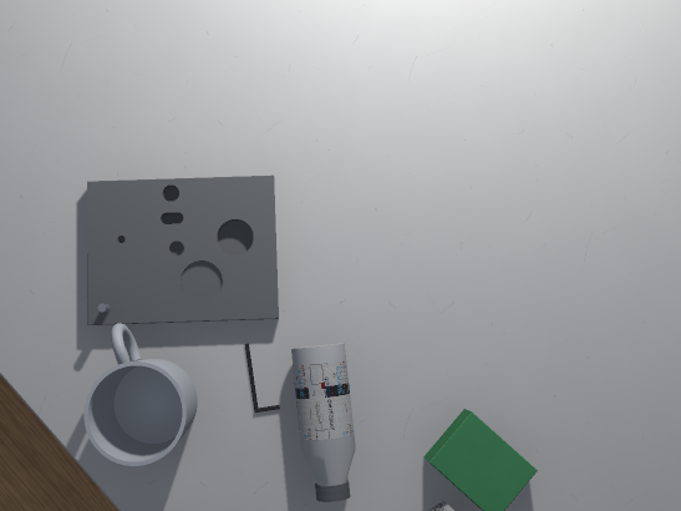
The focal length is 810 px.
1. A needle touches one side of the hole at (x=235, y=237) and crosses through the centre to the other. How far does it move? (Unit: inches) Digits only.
1.3
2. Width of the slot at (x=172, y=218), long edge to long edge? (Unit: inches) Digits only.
0.4
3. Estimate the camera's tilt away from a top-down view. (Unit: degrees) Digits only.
7
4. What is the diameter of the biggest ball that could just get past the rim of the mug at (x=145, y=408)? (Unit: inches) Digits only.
3.0
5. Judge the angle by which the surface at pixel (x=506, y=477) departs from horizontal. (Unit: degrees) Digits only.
0
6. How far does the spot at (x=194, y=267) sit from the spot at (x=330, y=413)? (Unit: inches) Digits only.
7.1
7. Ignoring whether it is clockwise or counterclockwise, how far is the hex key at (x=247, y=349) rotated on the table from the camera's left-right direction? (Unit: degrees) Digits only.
81
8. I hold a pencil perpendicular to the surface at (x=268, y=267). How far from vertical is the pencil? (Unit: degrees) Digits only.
0
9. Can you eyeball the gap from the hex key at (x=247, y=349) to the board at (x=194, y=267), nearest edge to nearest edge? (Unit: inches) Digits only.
0.8
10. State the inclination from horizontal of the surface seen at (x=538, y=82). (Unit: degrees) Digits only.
0
